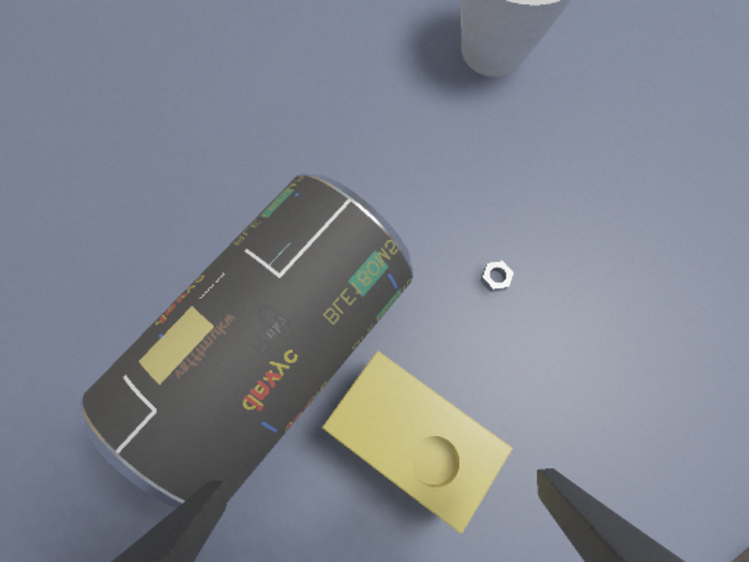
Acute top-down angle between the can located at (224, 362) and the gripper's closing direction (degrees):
49°
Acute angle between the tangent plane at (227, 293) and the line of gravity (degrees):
72°
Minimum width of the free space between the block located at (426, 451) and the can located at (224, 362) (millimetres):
8 mm
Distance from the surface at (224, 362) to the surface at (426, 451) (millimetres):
85 mm
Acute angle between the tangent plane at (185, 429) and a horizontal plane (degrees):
20°
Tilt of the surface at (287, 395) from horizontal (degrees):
57°
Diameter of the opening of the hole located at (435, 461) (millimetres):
18 mm
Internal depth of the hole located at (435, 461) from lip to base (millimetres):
8 mm
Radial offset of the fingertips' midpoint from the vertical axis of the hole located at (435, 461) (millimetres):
22 mm
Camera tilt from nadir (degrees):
16°
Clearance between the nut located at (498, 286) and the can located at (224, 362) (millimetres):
41 mm
